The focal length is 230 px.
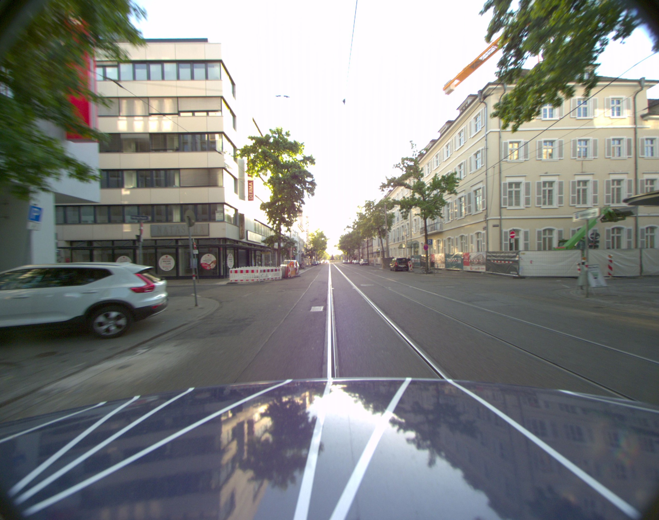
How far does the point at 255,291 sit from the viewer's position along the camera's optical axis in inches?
516

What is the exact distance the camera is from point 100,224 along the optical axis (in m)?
20.1

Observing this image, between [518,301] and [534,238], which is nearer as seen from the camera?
[518,301]

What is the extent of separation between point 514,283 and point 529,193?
10.7 m

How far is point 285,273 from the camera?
22.0 m

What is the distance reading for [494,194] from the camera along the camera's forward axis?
19.8 metres

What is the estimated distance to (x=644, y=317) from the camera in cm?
626

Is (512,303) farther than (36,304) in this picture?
Yes

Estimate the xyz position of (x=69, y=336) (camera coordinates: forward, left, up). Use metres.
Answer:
(4.82, 5.43, -1.55)

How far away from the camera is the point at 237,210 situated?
22759mm

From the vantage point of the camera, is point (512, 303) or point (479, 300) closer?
point (512, 303)

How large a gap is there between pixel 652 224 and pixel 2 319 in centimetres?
3726

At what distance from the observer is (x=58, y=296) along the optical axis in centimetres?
472

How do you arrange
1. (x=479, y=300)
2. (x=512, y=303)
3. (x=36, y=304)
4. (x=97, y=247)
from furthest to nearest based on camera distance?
(x=97, y=247) > (x=479, y=300) > (x=512, y=303) > (x=36, y=304)

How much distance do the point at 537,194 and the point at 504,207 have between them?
301 centimetres

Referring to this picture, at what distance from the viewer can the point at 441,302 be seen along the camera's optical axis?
29.4ft

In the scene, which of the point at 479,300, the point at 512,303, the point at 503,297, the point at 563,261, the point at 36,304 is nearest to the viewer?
the point at 36,304

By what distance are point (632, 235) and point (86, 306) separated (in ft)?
113

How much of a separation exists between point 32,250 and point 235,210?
16.4m

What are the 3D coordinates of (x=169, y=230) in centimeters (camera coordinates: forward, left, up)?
(1975, 1376, 271)

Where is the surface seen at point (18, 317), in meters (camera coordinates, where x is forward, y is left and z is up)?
(4.43, 5.97, -1.05)

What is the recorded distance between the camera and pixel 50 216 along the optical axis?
7204 millimetres

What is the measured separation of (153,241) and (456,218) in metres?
30.0
